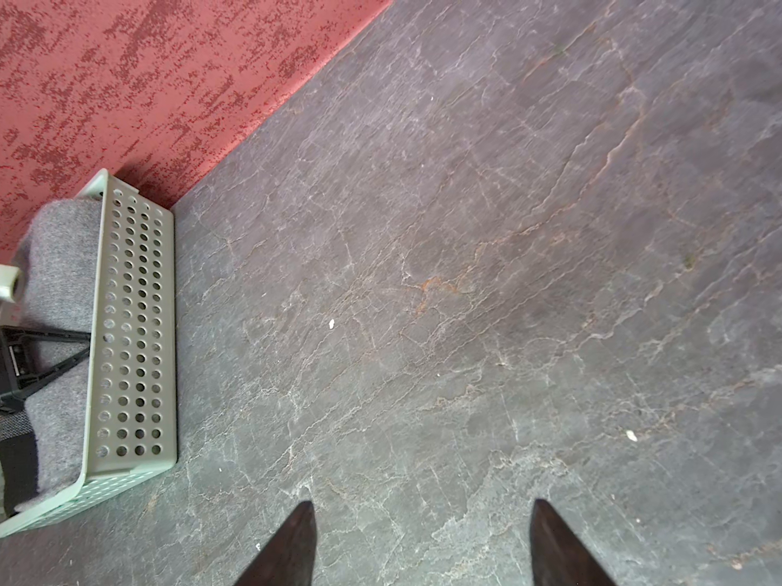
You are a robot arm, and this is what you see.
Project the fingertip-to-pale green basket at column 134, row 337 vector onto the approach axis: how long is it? 266 mm
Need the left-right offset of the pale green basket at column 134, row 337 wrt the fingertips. 296 mm to the left
